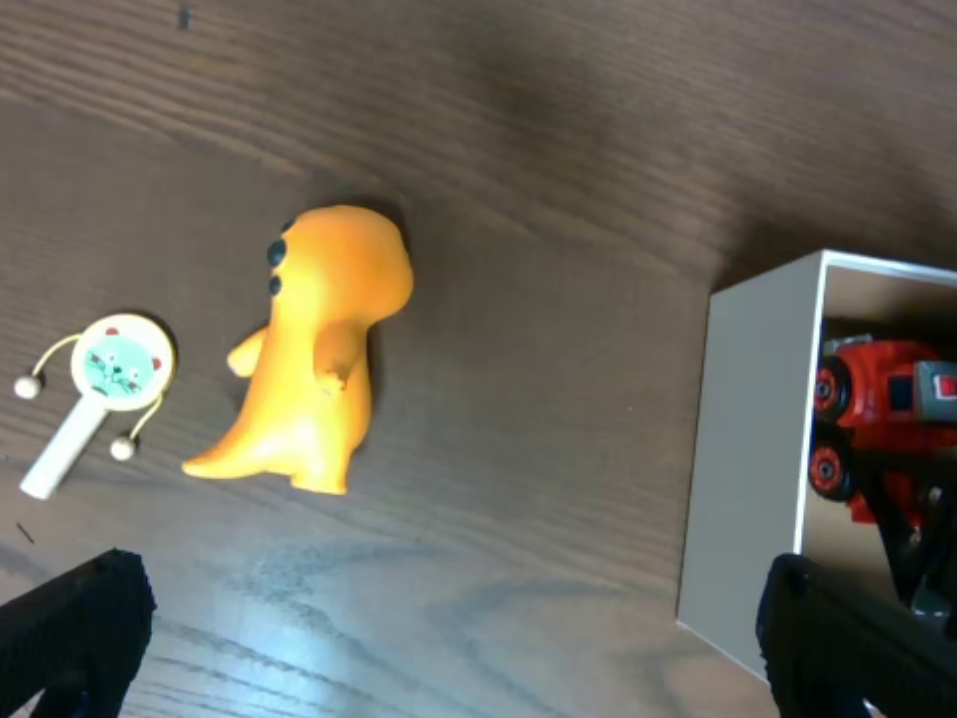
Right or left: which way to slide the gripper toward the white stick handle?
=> Left
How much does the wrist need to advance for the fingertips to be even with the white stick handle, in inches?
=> ~8.2in
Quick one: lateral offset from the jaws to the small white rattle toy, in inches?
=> 6.6in to the left
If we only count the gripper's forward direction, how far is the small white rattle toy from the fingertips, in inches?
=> ~9.1in
